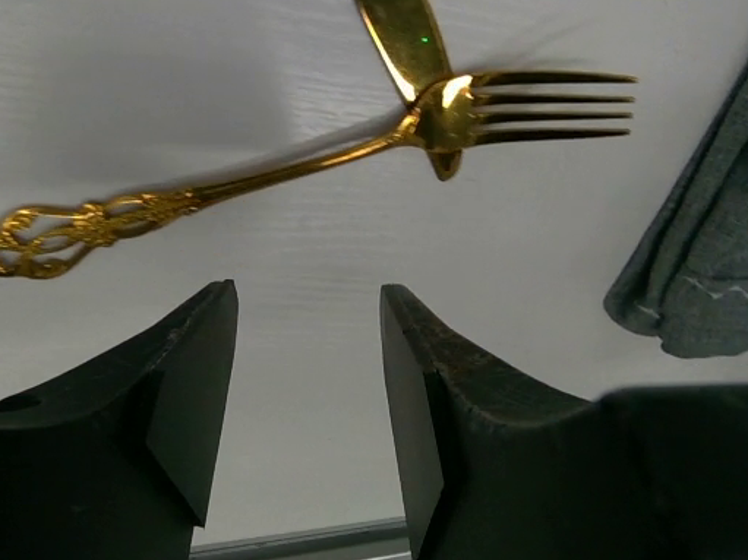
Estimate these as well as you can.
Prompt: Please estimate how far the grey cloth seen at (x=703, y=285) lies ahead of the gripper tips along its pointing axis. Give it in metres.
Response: 0.053 m

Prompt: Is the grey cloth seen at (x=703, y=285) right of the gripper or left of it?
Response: right

